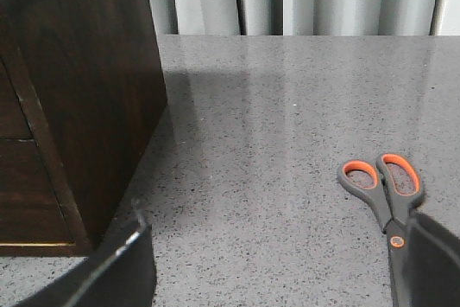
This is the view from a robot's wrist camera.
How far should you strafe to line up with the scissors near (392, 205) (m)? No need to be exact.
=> right: 0.10 metres
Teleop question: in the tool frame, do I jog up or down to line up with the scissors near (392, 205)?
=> down
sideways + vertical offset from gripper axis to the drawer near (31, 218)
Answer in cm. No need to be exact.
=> left: 18 centimetres, down: 10 centimetres
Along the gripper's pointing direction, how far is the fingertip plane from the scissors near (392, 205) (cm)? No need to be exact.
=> approximately 23 centimetres
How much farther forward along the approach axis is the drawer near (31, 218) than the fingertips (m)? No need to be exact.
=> approximately 0.18 metres
